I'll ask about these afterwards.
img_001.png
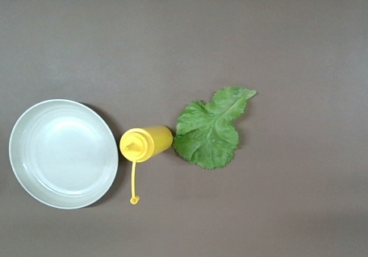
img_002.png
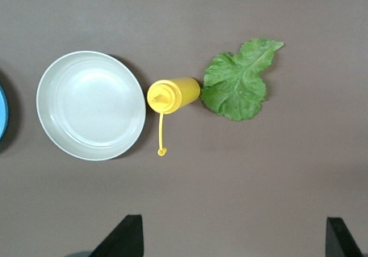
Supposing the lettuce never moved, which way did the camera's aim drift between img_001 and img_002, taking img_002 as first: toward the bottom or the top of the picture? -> The top.
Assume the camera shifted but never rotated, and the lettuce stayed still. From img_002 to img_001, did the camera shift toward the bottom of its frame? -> No.
